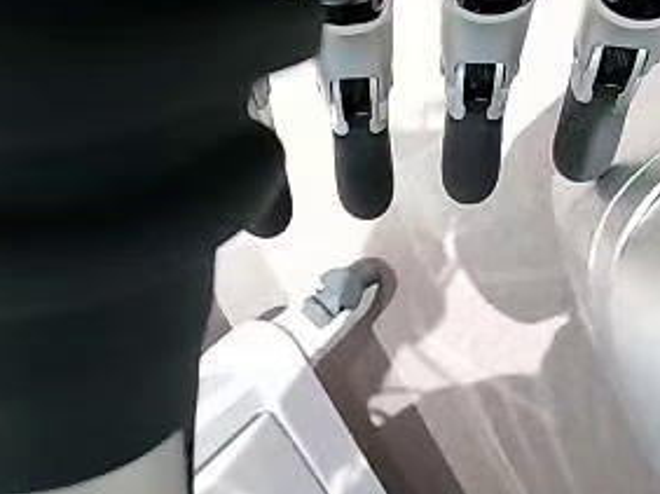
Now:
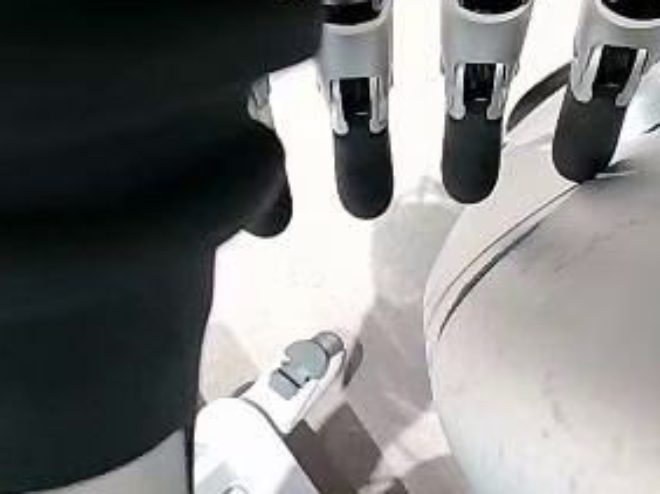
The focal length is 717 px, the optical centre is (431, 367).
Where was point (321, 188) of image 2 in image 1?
hidden
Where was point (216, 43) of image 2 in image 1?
on the gripper
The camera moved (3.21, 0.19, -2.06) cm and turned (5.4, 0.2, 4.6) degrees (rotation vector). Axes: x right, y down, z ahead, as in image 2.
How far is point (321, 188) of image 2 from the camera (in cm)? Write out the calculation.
Match in image 1: hidden, so can't triangulate
Estimated depth ≈ 80.0 cm
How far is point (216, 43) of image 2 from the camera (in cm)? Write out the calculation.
Match in image 1: it moves with the camera, so can't triangulate
Estimated depth ≈ 5.0 cm
